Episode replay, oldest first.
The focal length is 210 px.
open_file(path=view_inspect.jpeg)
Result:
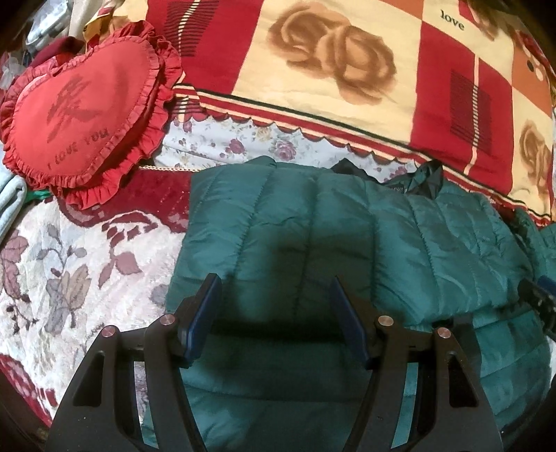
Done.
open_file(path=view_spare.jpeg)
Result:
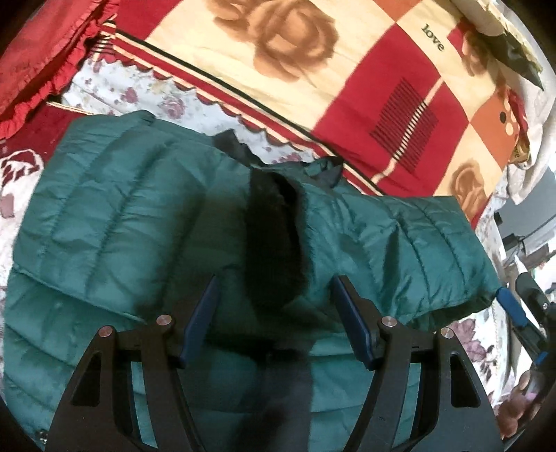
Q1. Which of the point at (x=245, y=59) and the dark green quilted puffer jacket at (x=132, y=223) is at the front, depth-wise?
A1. Comparing the point at (x=245, y=59) and the dark green quilted puffer jacket at (x=132, y=223), the smaller distance from the camera belongs to the dark green quilted puffer jacket at (x=132, y=223).

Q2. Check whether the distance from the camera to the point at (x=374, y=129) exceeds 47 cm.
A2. no

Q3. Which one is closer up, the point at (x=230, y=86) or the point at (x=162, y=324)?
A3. Of the point at (x=230, y=86) and the point at (x=162, y=324), nearest the camera position is the point at (x=162, y=324).

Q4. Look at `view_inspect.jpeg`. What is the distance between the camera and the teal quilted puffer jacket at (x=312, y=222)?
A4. As far as I can tell, the teal quilted puffer jacket at (x=312, y=222) is 16.0 cm from the camera.

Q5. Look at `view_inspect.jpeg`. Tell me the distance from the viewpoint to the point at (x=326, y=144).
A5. Seen from the camera, the point at (x=326, y=144) lies at a depth of 28.5 cm.

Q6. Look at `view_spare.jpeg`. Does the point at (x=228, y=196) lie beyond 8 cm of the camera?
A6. yes

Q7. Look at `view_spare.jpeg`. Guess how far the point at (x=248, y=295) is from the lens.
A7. The point at (x=248, y=295) lies at roughly 11.9 cm from the camera.

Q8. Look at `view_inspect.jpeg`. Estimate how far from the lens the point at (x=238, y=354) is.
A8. Seen from the camera, the point at (x=238, y=354) lies at a depth of 11.5 cm.

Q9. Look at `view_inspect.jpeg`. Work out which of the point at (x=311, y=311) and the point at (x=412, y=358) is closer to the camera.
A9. From the camera's viewpoint, the closer of the point at (x=311, y=311) and the point at (x=412, y=358) is the point at (x=412, y=358).

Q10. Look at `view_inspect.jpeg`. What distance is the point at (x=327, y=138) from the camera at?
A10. Measured from the camera, the point at (x=327, y=138) is 28.0 cm away.

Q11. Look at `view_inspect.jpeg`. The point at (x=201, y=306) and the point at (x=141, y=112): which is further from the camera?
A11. Comparing the point at (x=201, y=306) with the point at (x=141, y=112), the object at greater depth is the point at (x=141, y=112).

